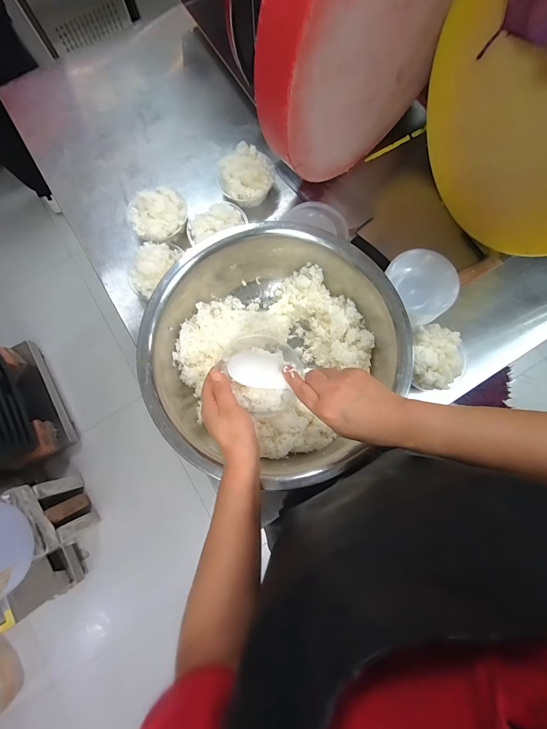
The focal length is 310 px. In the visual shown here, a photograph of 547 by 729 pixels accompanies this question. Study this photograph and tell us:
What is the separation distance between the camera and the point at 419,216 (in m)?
0.703

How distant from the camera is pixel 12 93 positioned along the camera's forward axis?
2.218ft

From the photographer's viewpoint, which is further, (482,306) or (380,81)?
(482,306)

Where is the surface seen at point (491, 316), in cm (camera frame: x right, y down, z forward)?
(41.6, -9.2, 59.3)

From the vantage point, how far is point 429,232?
0.702 m

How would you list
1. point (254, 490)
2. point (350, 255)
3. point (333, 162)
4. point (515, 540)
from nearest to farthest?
point (515, 540), point (254, 490), point (350, 255), point (333, 162)

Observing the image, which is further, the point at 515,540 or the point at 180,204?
the point at 180,204

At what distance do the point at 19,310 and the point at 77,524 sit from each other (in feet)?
4.797

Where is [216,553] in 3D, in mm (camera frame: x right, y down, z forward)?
(-59, 197, 322)

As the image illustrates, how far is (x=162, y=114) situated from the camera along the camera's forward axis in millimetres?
676

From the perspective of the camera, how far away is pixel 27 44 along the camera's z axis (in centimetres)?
112.0

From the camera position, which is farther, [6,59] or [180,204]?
[6,59]

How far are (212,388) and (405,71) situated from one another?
615mm

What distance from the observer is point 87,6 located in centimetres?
112.9

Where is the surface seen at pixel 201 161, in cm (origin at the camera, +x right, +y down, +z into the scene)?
(-15.3, -43.3, 66.2)

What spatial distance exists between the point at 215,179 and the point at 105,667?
168.2cm

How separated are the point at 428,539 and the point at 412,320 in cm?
42.0

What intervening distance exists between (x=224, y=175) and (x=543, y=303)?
65.3 cm

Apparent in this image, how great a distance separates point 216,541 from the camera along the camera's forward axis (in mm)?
327

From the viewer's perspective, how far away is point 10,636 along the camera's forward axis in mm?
1031

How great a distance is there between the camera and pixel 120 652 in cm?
118.0

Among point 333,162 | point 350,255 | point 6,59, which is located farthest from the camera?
point 6,59

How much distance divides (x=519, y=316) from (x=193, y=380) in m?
0.620
